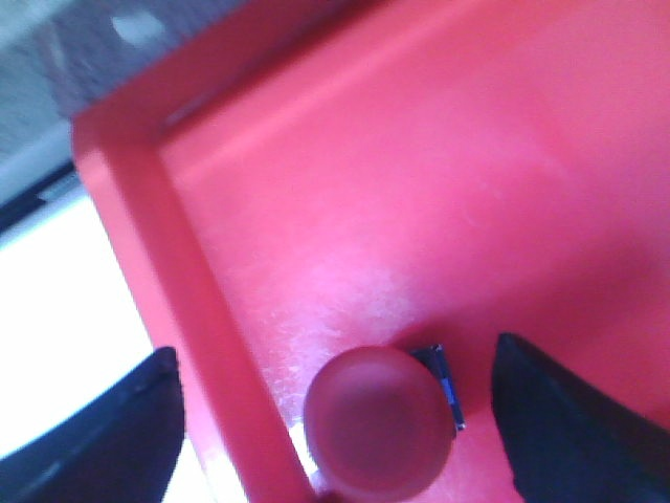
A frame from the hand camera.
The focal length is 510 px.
From the fingertips, the distance to the red tray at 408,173 comes to 0.118 m.
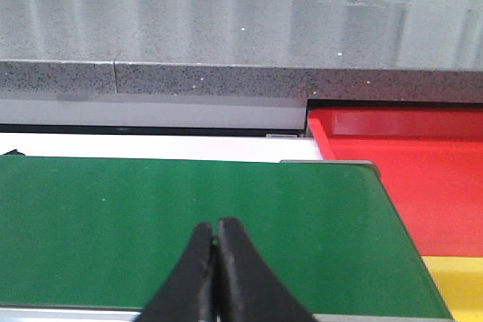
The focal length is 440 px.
From the fingertips, the distance to the yellow tray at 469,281 comes to 0.272 m.
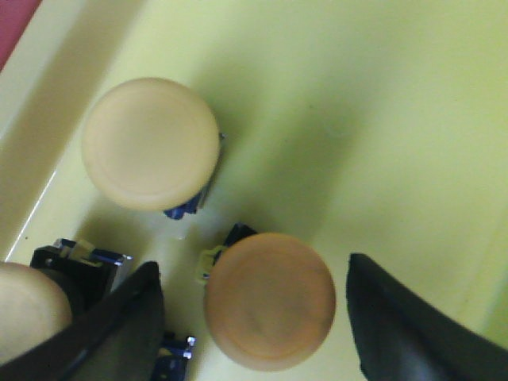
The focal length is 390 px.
From the fingertips, the distance to the yellow button at 151,136 comes to 0.055 m.
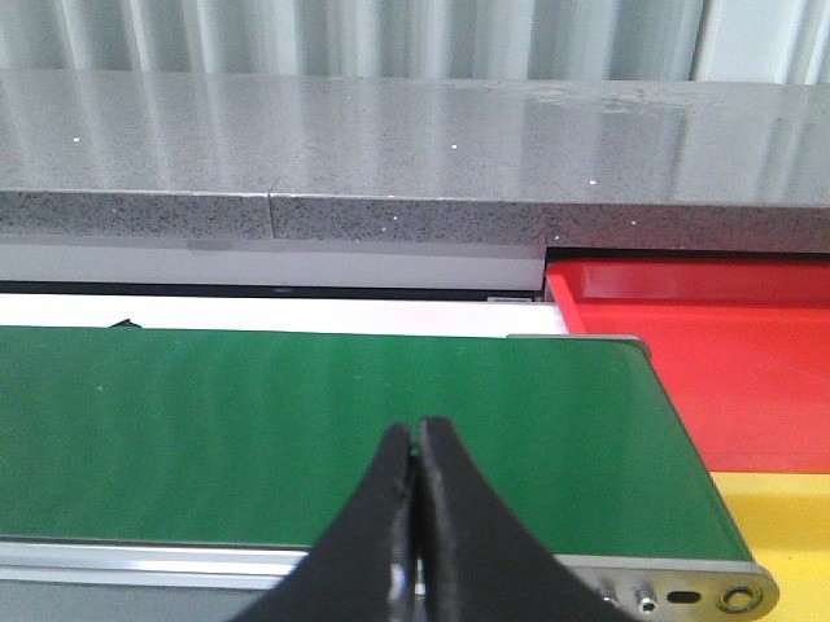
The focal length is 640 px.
From the fingertips, the distance to the yellow tray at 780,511 comes to 0.273 m.
